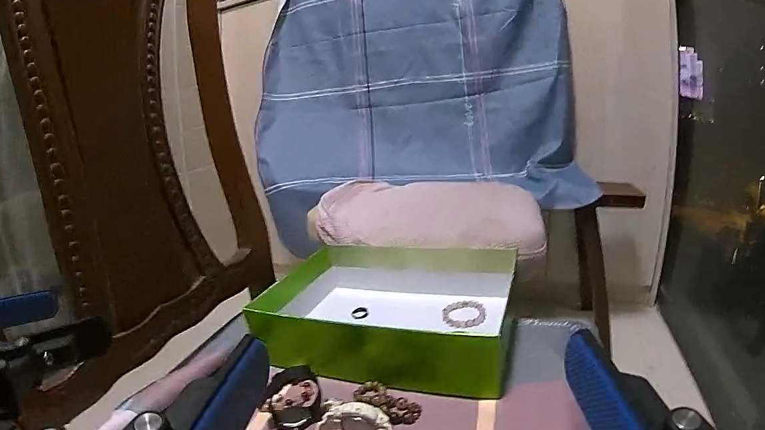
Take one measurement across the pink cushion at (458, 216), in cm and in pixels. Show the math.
Actual span ≈ 38.2 cm
Edges: (318, 205), (543, 224)
Apparent span = √((543 - 318)² + (224 - 205)²) = 226 px
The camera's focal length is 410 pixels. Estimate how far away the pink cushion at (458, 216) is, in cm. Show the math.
Distance from the camera = focal length · actual span / apparent span = 410 · 38.2 / 226 = 69.3 cm
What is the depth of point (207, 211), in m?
1.349
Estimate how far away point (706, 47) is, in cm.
84.5
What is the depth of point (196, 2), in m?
0.421
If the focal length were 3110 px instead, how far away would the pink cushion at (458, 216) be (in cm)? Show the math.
Distance from the camera = focal length · actual span / apparent span = 3110 · 38.2 / 226 = 525.7 cm
